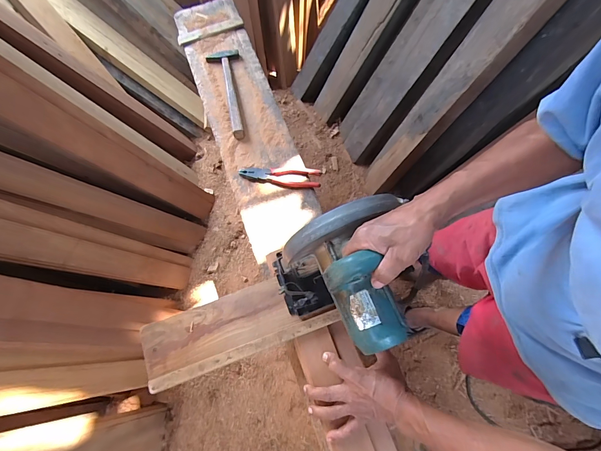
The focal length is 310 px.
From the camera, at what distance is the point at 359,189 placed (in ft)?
4.394

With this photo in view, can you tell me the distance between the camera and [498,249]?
579 mm

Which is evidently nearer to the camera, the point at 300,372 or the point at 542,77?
the point at 300,372

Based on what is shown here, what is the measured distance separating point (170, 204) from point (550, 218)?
3.002 ft

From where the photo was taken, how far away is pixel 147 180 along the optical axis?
2.776ft

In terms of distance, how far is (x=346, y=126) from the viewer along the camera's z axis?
1.319m

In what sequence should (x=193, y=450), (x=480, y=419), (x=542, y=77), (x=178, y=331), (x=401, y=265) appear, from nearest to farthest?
1. (x=401, y=265)
2. (x=178, y=331)
3. (x=193, y=450)
4. (x=542, y=77)
5. (x=480, y=419)

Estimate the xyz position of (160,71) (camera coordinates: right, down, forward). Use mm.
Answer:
(-513, -565, 1122)

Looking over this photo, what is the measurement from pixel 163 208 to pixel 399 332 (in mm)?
752

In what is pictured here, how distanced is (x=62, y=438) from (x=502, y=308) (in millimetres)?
881

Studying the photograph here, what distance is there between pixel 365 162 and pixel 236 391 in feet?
3.291

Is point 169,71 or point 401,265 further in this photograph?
point 169,71

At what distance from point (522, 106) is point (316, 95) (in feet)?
2.526

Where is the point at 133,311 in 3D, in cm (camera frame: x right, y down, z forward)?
(-38.6, 19.9, 70.8)

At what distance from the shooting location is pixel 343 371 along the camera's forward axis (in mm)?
503

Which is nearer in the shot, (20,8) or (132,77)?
(20,8)

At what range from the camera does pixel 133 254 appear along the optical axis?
30.44 inches

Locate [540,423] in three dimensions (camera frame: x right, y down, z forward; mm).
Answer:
(824, 678, 1050)

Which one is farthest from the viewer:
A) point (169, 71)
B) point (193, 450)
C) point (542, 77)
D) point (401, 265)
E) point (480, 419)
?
point (169, 71)

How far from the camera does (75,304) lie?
0.585 m

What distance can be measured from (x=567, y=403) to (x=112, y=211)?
3.228 feet

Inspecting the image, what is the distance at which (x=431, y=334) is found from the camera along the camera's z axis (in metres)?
1.160

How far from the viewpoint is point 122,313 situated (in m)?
0.678
